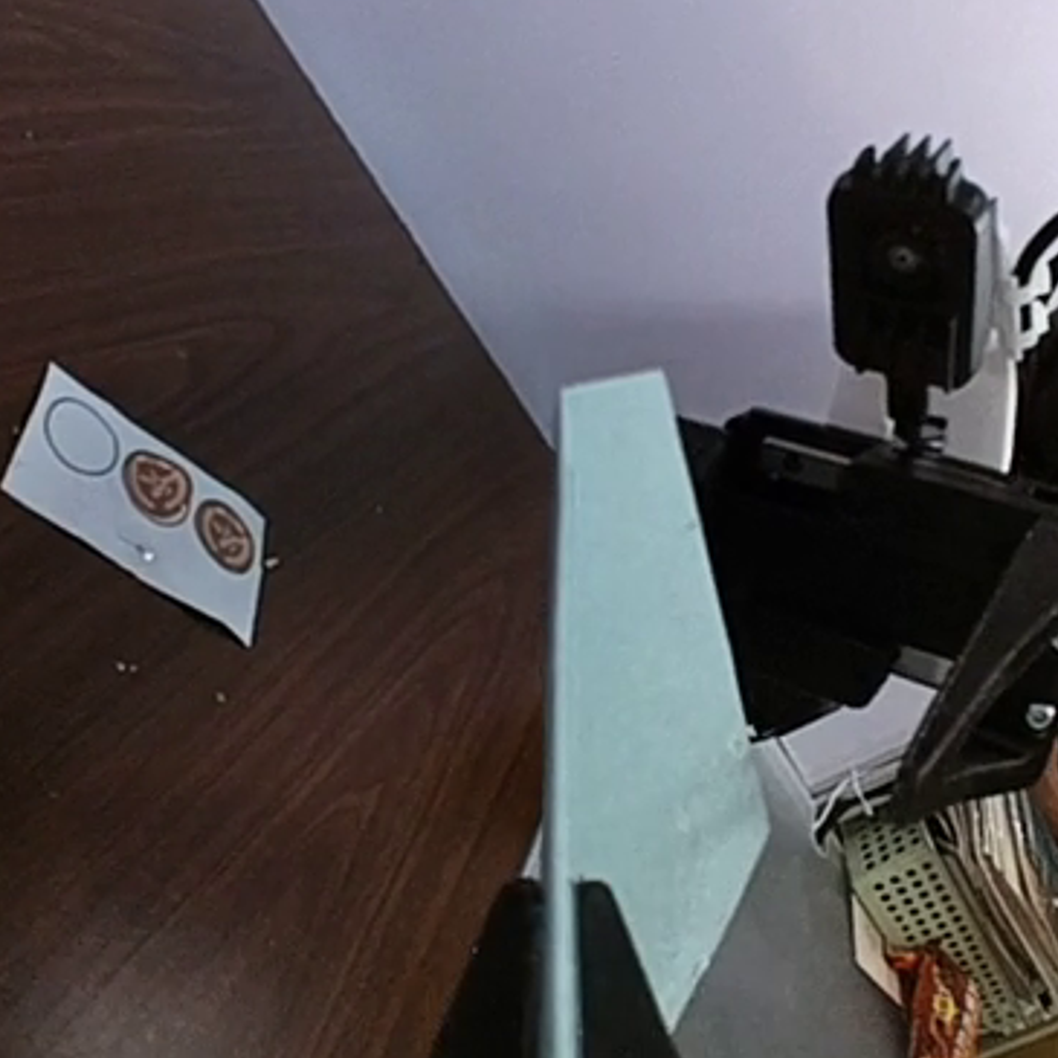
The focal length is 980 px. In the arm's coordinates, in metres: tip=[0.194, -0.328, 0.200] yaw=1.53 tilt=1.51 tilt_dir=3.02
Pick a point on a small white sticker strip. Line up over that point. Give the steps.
Small white sticker strip: pixel (137, 500)
Where the gripper would land: left of the image
Offset right in the image: about -0.013 m (measured in the arm's xy plane; from this camera angle, the point appears right of the landing spot)
Offset up in the image: about 0.222 m
Image right, in the arm's axes = (cos(yaw), sin(yaw)) = (cos(1.53), sin(1.53)) = (0.041, 0.999)
Image up, in the arm's axes = (-sin(yaw), cos(yaw)) = (-0.999, 0.041)
Move = offset right * image right + offset up * image up = -0.013 * (0.041, 0.999) + 0.222 * (-0.999, 0.041) = (-0.222, -0.004) m
Target = tip + move = (0.194, -0.328) + (-0.222, -0.004) = (-0.028, -0.332) m
Distance to move = sqrt((-0.222)^2 + (-0.004)^2) = 0.222 m
Lined up before the move (within 0.02 m)? 0.222 >= 0.02, so no
